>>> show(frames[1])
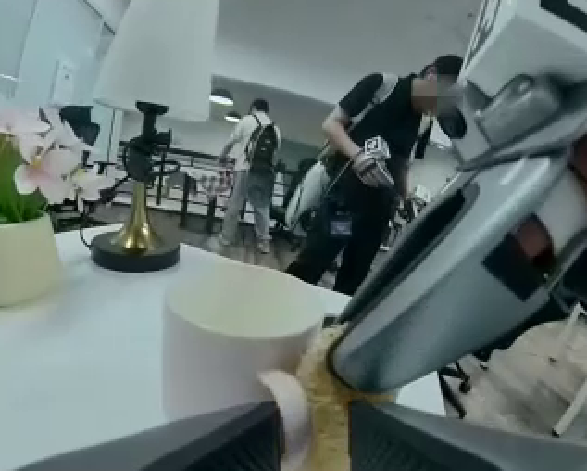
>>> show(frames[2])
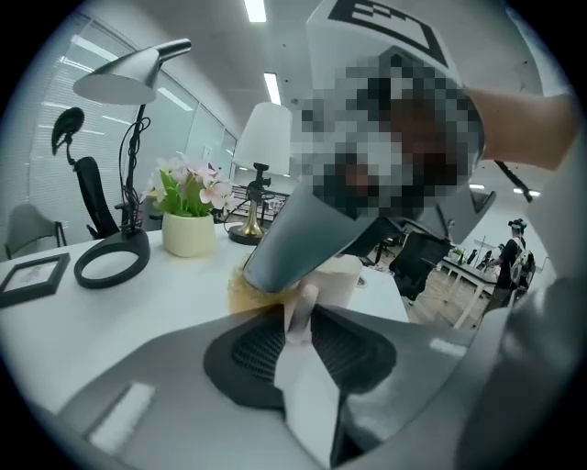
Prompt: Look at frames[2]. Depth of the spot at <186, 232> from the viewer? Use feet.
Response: 0.7 feet, roughly.

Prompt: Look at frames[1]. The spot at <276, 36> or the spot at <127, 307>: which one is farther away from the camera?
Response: My answer is the spot at <276, 36>.

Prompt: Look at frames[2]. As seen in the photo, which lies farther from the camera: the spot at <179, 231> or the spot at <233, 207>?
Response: The spot at <233, 207> is more distant.

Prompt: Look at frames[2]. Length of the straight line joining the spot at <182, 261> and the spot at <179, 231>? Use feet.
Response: About 0.2 feet.

